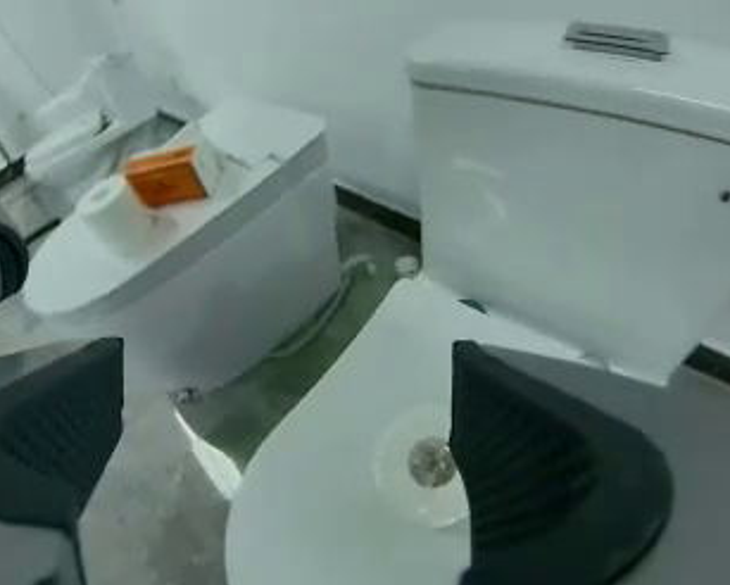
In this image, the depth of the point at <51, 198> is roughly 143 centimetres.
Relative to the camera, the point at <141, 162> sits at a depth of 54 centimetres.
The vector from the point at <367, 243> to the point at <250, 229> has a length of 53 centimetres.
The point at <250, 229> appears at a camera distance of 66 centimetres.
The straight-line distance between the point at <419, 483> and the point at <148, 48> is 225 centimetres.
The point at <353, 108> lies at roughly 90 centimetres from the camera.
